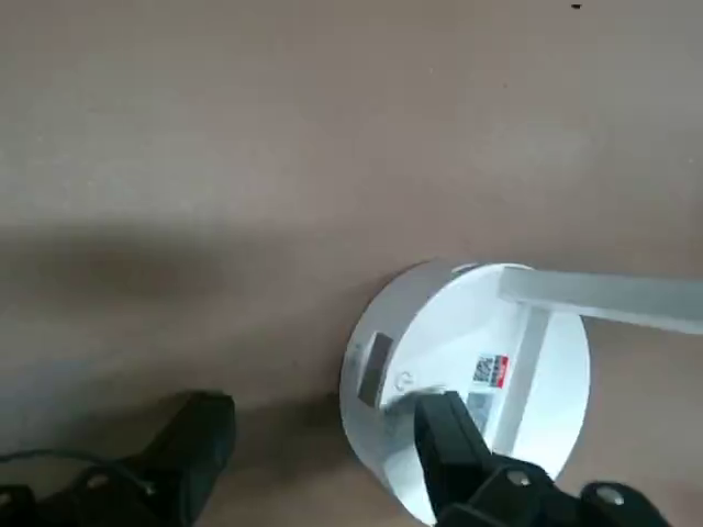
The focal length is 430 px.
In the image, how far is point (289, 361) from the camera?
177mm

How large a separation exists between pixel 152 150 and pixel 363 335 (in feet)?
0.35

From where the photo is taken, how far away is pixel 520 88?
8.65 inches

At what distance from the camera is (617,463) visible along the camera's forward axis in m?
0.28

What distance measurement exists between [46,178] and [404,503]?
0.562 ft

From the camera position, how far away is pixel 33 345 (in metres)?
0.14

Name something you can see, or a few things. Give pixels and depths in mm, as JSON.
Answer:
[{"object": "white foldable desk lamp", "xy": [466, 378], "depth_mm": 172}]

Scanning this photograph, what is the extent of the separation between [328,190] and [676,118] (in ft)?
0.83

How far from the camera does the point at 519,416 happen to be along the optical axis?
0.19 metres

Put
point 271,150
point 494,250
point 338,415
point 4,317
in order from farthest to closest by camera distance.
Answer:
point 494,250 → point 338,415 → point 271,150 → point 4,317

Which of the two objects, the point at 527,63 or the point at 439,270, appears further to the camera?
the point at 527,63

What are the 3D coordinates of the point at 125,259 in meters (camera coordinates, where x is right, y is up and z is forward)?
(-0.081, 0.003, 0.149)

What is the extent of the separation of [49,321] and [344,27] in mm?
157

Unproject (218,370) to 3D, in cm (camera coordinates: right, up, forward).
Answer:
(-5.3, -4.0, 16.5)

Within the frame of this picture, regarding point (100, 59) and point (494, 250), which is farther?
point (494, 250)

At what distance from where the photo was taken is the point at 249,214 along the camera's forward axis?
0.17 metres

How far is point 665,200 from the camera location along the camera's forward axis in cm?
28.1

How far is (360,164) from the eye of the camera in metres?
0.18
